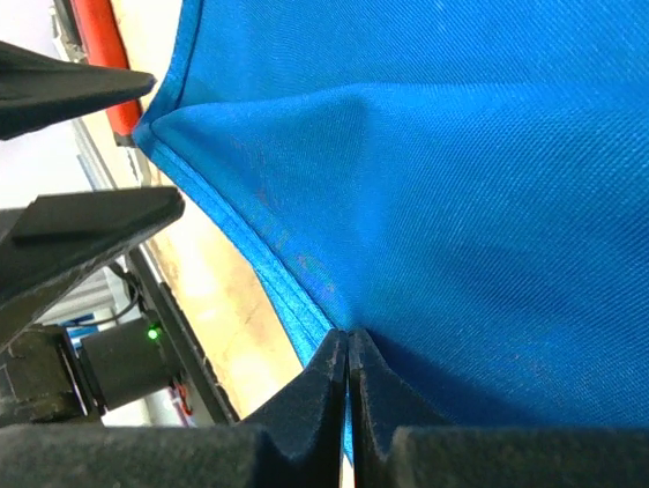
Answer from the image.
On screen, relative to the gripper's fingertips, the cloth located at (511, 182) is higher.
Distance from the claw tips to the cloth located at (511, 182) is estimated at 3 in.
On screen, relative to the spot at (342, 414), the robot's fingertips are higher.
